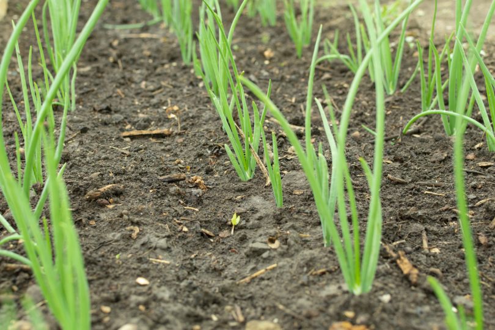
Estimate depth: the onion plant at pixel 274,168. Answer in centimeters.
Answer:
around 90.4 centimeters
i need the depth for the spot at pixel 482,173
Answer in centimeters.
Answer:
around 100.8 centimeters
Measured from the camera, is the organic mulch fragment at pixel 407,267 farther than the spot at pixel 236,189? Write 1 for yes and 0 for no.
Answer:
0
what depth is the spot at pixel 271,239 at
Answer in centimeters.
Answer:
around 87.7 centimeters
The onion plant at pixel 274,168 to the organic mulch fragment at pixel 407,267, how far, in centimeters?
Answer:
around 18.5 centimeters
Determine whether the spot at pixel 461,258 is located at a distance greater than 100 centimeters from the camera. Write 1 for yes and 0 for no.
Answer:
0
